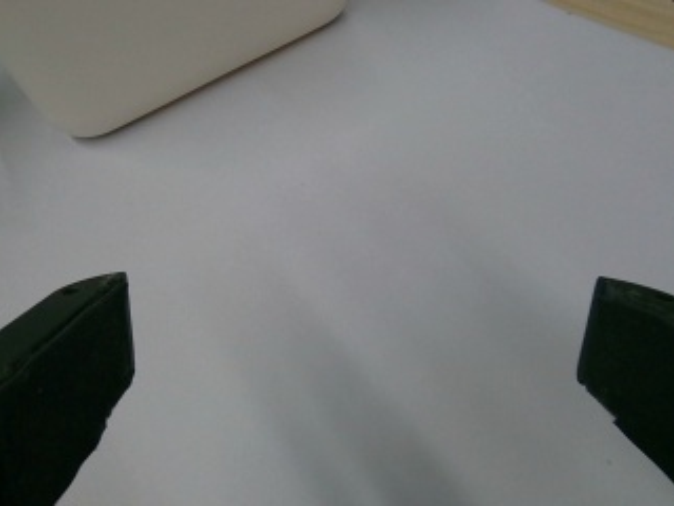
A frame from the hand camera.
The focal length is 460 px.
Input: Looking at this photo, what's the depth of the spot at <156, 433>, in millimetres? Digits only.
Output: 188
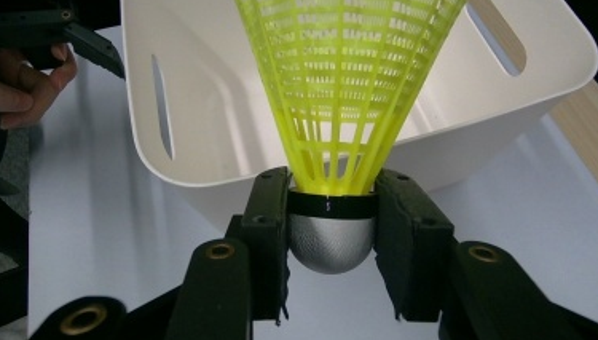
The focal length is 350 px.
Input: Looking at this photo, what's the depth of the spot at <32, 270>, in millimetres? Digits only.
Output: 290
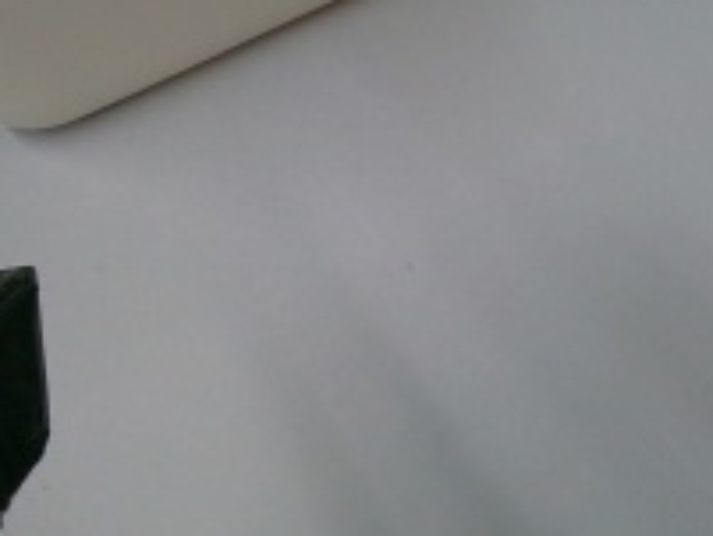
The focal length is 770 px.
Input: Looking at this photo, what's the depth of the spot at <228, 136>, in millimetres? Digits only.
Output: 288
